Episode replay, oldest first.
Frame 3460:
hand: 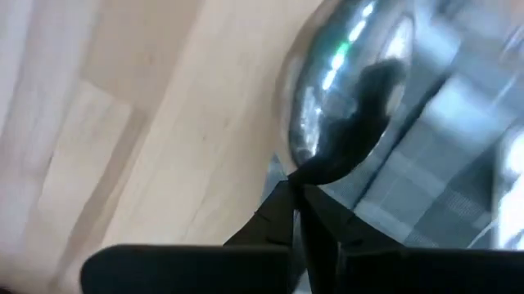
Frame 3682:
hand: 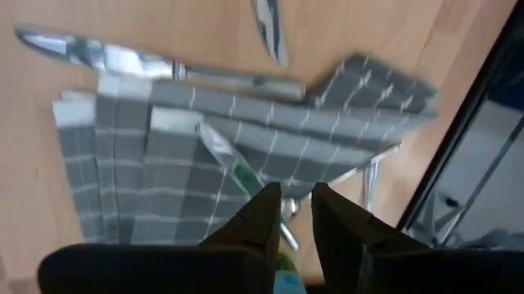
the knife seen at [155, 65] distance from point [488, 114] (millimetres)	376
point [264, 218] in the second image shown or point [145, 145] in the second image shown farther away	point [145, 145] in the second image shown
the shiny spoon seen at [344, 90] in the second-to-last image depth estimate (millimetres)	103
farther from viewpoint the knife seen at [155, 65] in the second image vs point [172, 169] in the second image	point [172, 169] in the second image
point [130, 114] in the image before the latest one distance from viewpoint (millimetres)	148
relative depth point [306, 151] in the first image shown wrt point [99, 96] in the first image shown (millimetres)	-43
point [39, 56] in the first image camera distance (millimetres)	142
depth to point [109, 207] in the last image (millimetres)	230
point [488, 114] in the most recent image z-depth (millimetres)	320
